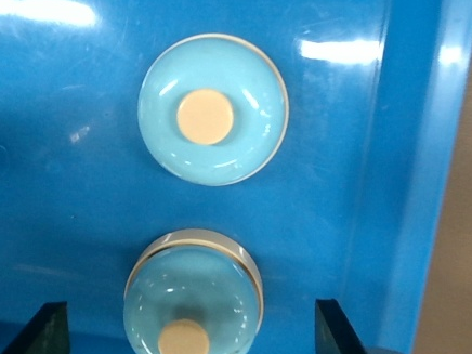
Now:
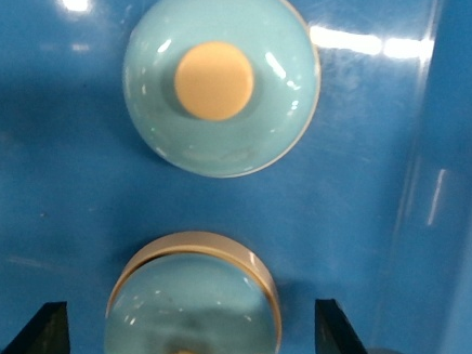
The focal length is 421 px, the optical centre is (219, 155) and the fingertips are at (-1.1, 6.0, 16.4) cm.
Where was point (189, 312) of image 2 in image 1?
[190, 290]
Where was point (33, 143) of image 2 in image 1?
[66, 159]
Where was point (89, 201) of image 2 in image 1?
[110, 205]
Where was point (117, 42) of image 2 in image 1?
[132, 81]
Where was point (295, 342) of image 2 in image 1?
[275, 317]
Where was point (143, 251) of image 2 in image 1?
[154, 244]
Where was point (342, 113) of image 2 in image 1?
[308, 133]
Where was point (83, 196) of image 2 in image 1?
[106, 201]
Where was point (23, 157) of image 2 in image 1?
[58, 170]
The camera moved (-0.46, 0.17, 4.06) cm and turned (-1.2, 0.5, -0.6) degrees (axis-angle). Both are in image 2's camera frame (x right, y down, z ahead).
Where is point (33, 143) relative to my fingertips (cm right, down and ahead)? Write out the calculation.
Match in image 1: (66, 159)
Lens distortion: small
Corrected for the turn = (66, 159) rotated by (1.2, -0.5, 0.6) degrees = (62, 149)
Disparity in x = 62 - 33 = 29 px
Pixels from centre = 62 - 219 = -157 px
Depth = (focal length · move right - pixels from centre · move ahead) / disparity = (421 · (-0.46) - (-157) · 4.06) / 29 = (-193.66 - (-637.42)) / 29 = 443.76 / 29 = 15.3 cm
Right of the camera = (x - centre x) · depth / focal length = (33 - 219) · 15.3 / 421 = -6.8 cm
Down from the camera = (y - centre y) · depth / focal length = (143 - 155) · 15.3 / 421 = -0.4 cm
From the fingertips = (right, down, depth) - fingertips = (-6.8, -0.4, 15.3) - (-1.1, 6.0, 16.4) = (-5.7, -6.4, -1.1) cm
Between the fingers? no
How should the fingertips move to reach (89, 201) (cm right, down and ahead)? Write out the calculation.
Match in image 1: (110, 205)
Lens distortion: small
Corrected for the turn = (110, 205) rotated by (1.2, -0.5, 0.6) degrees = (106, 195)
Disparity in x = 106 - 89 = 17 px
Pixels from centre = 106 - 219 = -113 px
Depth = (focal length · move right - pixels from centre · move ahead) / disparity = (421 · (-0.46) - (-113) · 4.06) / 17 = (-193.66 - (-458.78)) / 17 = 265.12 / 17 = 15.6 cm
Right of the camera = (x - centre x) · depth / focal length = (89 - 219) · 15.6 / 421 = -4.8 cm
Down from the camera = (y - centre y) · depth / focal length = (201 - 155) · 15.6 / 421 = 1.7 cm
From the fingertips = (right, down, depth) - fingertips = (-4.8, 1.7, 15.6) - (-1.1, 6.0, 16.4) = (-3.7, -4.3, -0.8) cm
Between the fingers? no
